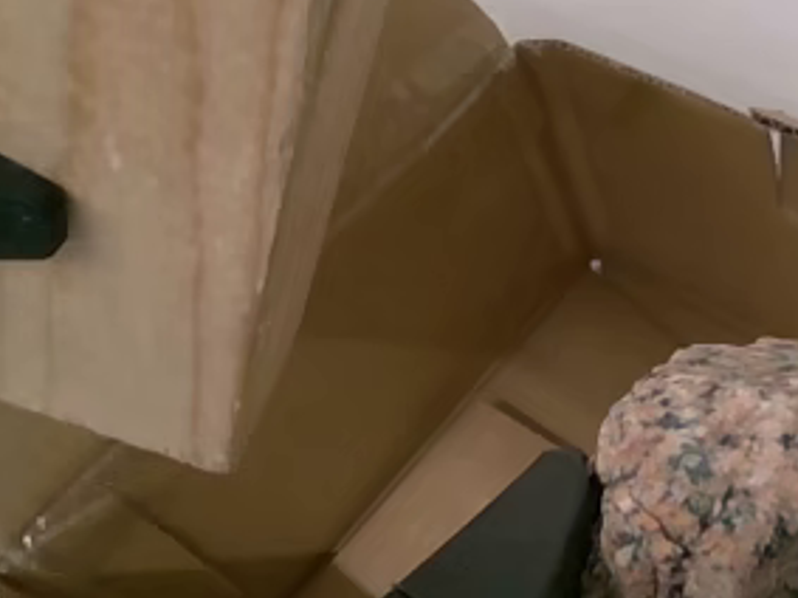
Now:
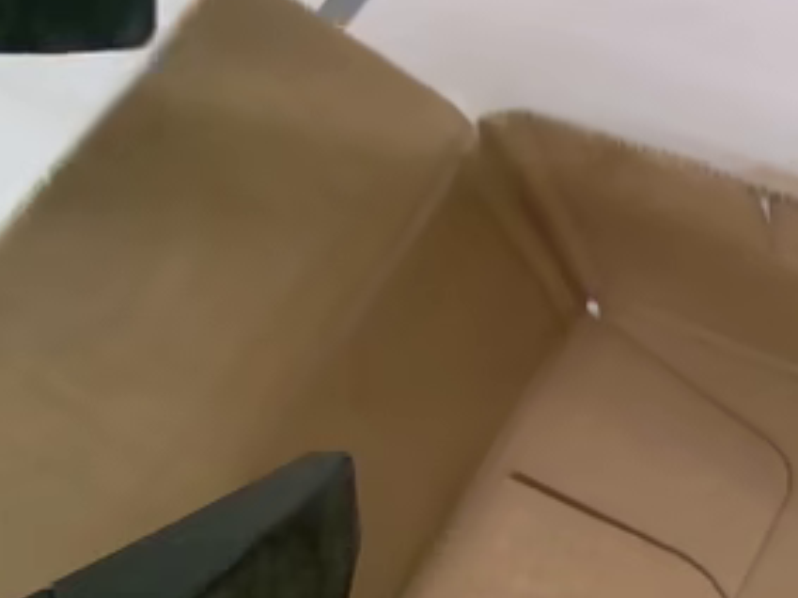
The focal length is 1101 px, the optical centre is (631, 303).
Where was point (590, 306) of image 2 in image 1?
[594, 262]
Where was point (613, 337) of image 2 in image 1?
[611, 292]
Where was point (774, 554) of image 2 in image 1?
hidden
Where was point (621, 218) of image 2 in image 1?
[637, 162]
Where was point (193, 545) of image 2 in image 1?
on the gripper
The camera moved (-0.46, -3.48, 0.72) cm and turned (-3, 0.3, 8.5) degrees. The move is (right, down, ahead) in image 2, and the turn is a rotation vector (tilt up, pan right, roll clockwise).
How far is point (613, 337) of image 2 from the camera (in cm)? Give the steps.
In image 1: (611, 292)
Lens distortion: small
Corrected for the turn = (611, 292) rotated by (3, -0.3, -8.5) degrees = (600, 238)
Parallax in y = 238 - 337 = -99 px
Pixels from centre = 238 - 303 = -65 px
Depth = (focal length * move down - pixels from centre * move ahead) / parallax = (1101 * (-3.48) - (-65) * 0.72) / (-99) = (-3831.48 - (-46.8)) / (-99) = -3784.68 / (-99) = 38.2 cm
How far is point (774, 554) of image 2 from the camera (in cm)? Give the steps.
In image 1: hidden, so can't triangulate
Estimated depth ~ 32.5 cm
